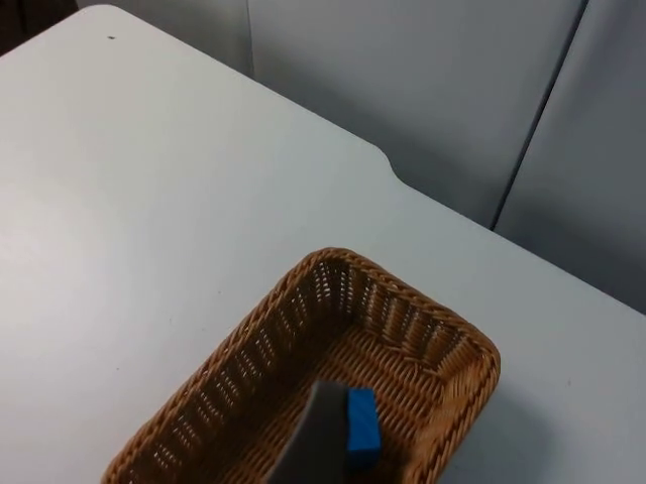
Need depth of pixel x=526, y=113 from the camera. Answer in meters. 0.614 m
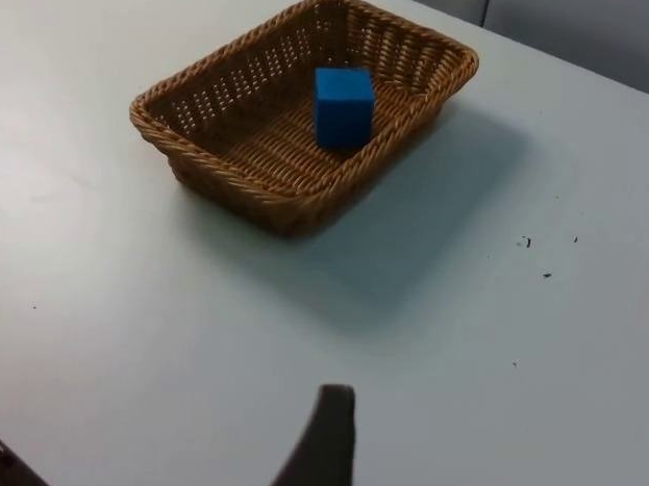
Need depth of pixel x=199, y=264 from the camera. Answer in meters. 0.500 m
